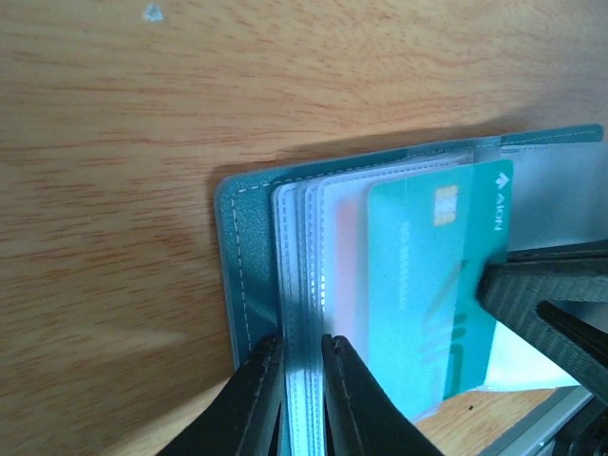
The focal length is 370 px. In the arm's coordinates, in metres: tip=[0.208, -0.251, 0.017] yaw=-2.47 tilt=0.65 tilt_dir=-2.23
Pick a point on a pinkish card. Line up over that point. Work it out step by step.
Pinkish card: pixel (347, 247)
Spot straight below the gripper: (303, 356)
Gap right in the image ≈ 0.011 m
Gap up in the image ≈ 0.028 m
Image right, in the arm's axes = (cos(yaw), sin(yaw)) = (cos(-2.47), sin(-2.47)) = (-0.783, -0.622)
Image up, in the arm's axes = (-sin(yaw), cos(yaw)) = (0.622, -0.783)
Move = gap right × image right + gap up × image up = 0.011 × (-0.783, -0.622) + 0.028 × (0.622, -0.783) = (0.009, -0.029) m
New position = tip + move = (0.208, -0.251) + (0.009, -0.029) = (0.217, -0.280) m
Length of the move = √(0.009² + (-0.029)²) = 0.030 m
Lined up before moving (within 0.02 m)? 0.030 ≥ 0.02, so no
